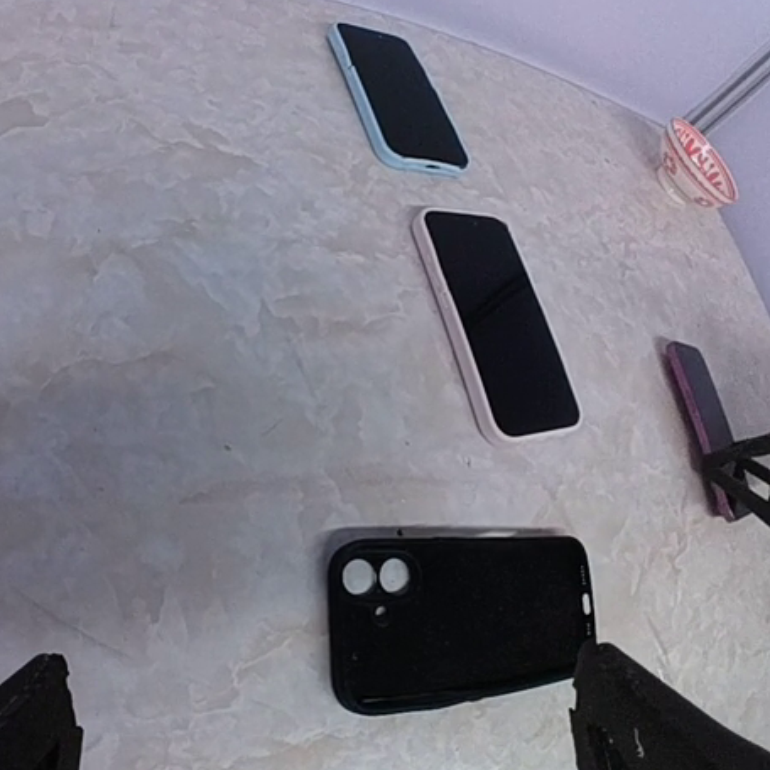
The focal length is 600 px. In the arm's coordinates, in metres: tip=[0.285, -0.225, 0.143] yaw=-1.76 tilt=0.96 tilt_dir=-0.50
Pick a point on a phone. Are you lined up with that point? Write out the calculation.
Phone: pixel (412, 135)
Where the gripper would land if lowered straight down: (179, 671)
Error right in the picture ≈ 0.126 m
Error up in the picture ≈ 0.321 m
Picture right, in the arm's axes = (cos(yaw), sin(yaw)) = (cos(-1.76), sin(-1.76)) = (-0.188, -0.982)
Picture up, in the arm's axes = (-sin(yaw), cos(yaw)) = (0.982, -0.188)
Move = error right × picture right + error up × picture up = 0.126 × (-0.188, -0.982) + 0.321 × (0.982, -0.188) = (0.292, -0.184) m
Target = tip + move = (0.285, -0.225) + (0.292, -0.184) = (0.577, -0.409) m
Length of the move = √(0.292² + (-0.184)²) = 0.345 m
Lined up (within 0.02 m)? 0.345 ≥ 0.02, so no
